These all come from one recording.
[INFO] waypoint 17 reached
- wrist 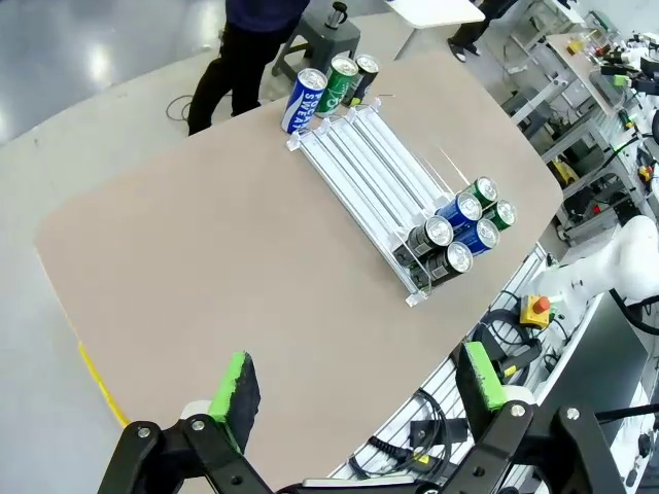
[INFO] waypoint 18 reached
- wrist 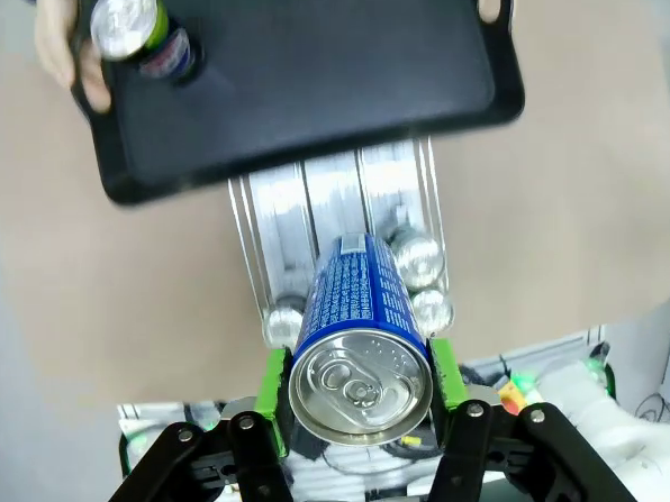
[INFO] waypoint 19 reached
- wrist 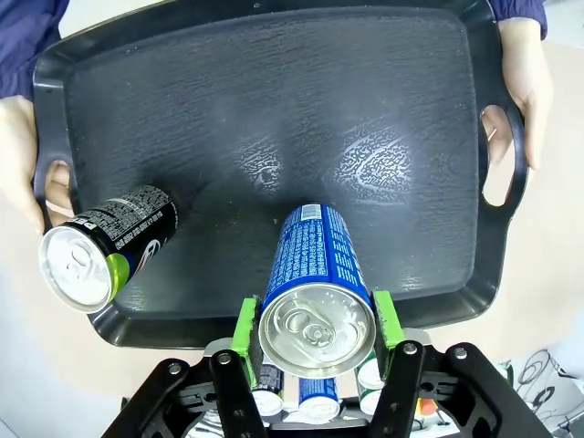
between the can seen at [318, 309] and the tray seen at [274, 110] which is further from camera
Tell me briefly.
Farther: the tray
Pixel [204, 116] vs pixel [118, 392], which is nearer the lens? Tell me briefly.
Pixel [204, 116], I think.
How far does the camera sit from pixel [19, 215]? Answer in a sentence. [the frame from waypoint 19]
It's 17.6 inches away.
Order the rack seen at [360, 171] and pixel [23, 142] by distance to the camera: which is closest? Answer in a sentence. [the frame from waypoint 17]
The closer one is the rack seen at [360, 171].
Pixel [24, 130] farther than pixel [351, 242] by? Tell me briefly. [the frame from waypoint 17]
Roughly 26.8 inches farther from the camera.
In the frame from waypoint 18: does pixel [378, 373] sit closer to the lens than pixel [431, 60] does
yes
